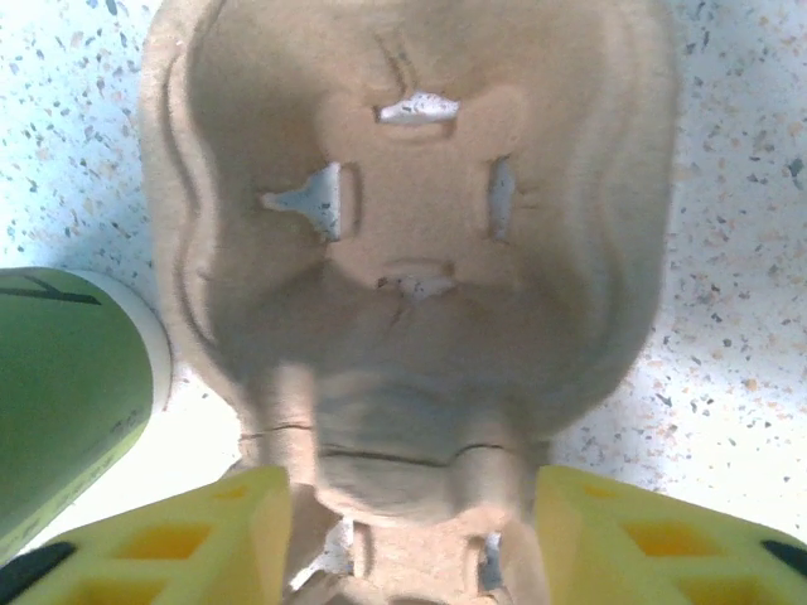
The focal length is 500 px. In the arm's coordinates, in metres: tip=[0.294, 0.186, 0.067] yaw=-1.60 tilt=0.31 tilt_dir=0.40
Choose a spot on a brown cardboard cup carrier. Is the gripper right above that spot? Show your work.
Brown cardboard cup carrier: pixel (416, 241)
Where the gripper would land: (419, 459)
Gap right in the image ≈ -0.005 m
Gap up in the image ≈ 0.044 m
Image right, in the arm's axes = (cos(yaw), sin(yaw)) = (cos(-1.60), sin(-1.60)) = (-0.029, -1.000)
Image up, in the arm's axes = (-sin(yaw), cos(yaw)) = (1.000, -0.029)
Move = gap right · image right + gap up · image up = -0.005 · (-0.029, -1.000) + 0.044 · (1.000, -0.029) = (0.044, 0.004) m
New position = tip + move = (0.294, 0.186) + (0.044, 0.004) = (0.338, 0.190) m
Length of the move = √(0.044² + 0.004²) = 0.044 m
Lined up (within 0.02 m)? 0.044 ≥ 0.02, so no
